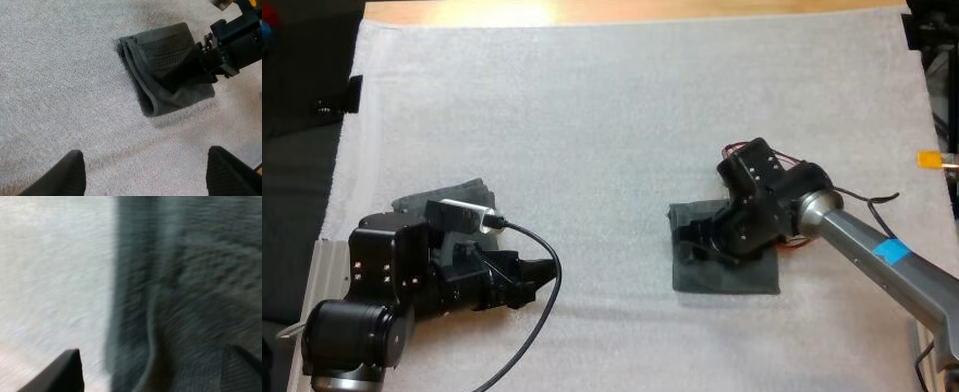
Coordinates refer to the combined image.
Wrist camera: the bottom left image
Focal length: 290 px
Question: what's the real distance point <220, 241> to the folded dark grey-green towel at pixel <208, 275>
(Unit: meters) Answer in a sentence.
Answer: The estimated distance from the folded dark grey-green towel at pixel <208, 275> to point <220, 241> is 0.018 m.

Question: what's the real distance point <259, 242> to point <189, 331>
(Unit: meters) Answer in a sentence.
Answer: The estimated distance from point <189, 331> to point <259, 242> is 0.059 m.

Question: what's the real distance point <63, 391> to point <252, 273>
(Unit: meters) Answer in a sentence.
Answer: The estimated distance from point <252, 273> to point <63, 391> is 0.097 m.

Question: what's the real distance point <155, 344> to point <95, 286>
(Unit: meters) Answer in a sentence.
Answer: The estimated distance from point <95, 286> to point <155, 344> is 0.051 m.

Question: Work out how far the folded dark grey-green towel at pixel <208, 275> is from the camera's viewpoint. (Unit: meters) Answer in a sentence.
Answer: From where the picture was taken, the folded dark grey-green towel at pixel <208, 275> is about 0.143 m away.

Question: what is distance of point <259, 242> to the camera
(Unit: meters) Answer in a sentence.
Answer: From the look of it, point <259, 242> is 0.128 m from the camera.

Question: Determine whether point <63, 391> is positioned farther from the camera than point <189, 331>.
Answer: No.

